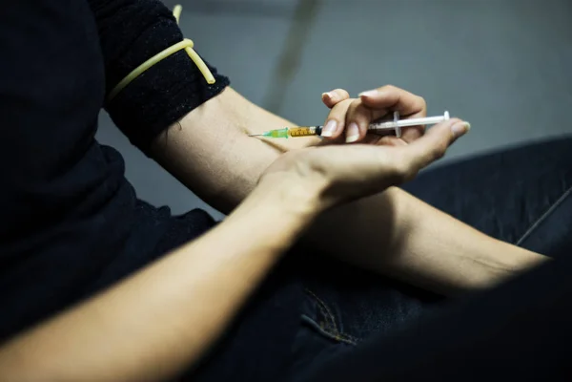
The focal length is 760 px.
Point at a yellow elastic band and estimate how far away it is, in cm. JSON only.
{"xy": [164, 55], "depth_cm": 54.5}
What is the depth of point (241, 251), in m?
0.451
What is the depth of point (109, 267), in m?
0.480
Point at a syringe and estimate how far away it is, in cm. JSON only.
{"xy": [371, 127], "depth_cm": 53.7}
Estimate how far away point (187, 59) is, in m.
0.555
